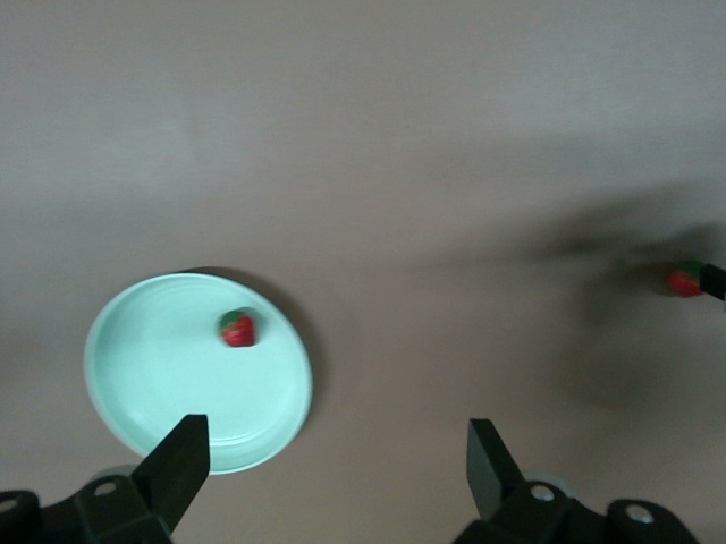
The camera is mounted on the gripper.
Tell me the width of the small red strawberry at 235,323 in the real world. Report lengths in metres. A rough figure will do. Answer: 0.03 metres
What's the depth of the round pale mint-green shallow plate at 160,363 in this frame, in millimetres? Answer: 409 millimetres
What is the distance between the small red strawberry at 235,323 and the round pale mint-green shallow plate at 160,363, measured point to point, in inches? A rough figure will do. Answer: 4 inches
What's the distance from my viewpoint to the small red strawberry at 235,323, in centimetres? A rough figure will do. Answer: 37 centimetres
